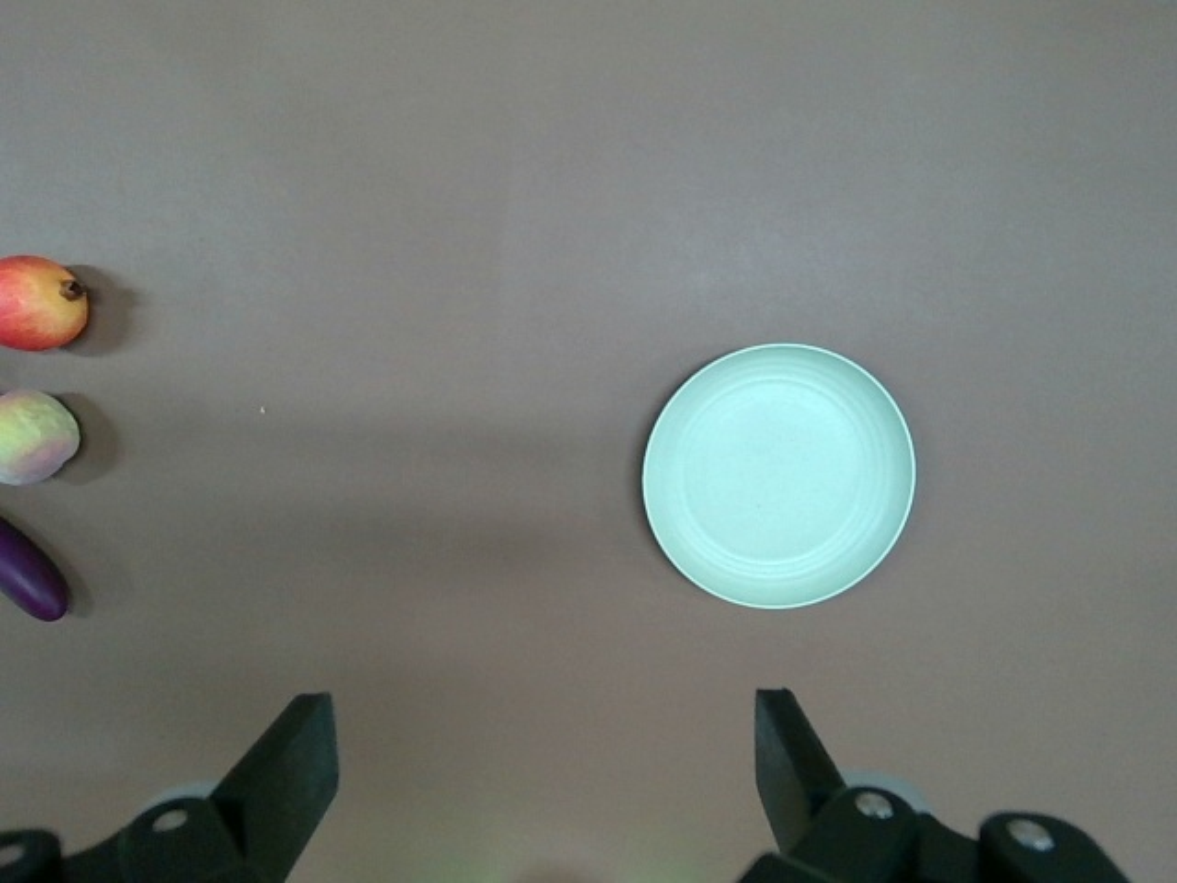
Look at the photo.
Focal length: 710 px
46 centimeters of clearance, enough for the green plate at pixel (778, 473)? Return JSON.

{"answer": true}

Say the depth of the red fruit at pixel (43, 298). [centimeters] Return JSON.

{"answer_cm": 57}

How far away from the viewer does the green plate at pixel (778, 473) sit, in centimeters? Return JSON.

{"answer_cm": 61}

